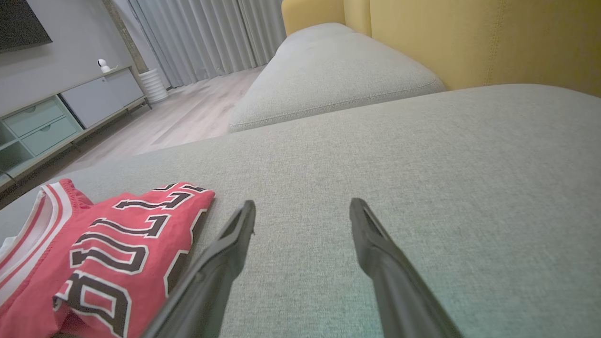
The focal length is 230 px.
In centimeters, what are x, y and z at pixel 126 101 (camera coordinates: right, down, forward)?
(-180.9, -70.5, 244.8)

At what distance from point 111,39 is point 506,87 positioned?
3662mm

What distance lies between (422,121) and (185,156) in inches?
13.34

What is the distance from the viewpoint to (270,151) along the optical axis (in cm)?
30.6

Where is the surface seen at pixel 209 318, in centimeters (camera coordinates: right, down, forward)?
(-2.5, 4.0, 6.0)

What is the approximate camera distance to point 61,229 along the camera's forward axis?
196mm

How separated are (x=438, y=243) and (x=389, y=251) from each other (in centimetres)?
10.3

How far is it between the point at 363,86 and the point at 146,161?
1.554ft

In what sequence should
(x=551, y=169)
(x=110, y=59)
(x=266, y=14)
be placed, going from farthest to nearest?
(x=266, y=14) → (x=110, y=59) → (x=551, y=169)

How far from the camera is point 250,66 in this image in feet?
11.593

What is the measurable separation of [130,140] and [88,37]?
1486 mm

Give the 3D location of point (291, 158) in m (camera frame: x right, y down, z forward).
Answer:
(-0.010, -0.012, 0.275)

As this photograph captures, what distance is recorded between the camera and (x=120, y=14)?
2.912 metres

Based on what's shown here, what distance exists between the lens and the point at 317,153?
0.894ft

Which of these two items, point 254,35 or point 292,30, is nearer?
point 292,30

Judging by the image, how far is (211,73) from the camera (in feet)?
11.908

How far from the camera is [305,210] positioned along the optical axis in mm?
200

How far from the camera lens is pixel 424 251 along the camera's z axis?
15.0 centimetres

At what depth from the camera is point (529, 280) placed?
124mm

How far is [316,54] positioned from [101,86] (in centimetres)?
230.8

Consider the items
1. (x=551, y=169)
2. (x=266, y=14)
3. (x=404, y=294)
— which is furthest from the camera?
(x=266, y=14)

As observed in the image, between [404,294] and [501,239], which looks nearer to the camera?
[404,294]

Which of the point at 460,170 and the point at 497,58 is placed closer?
the point at 460,170
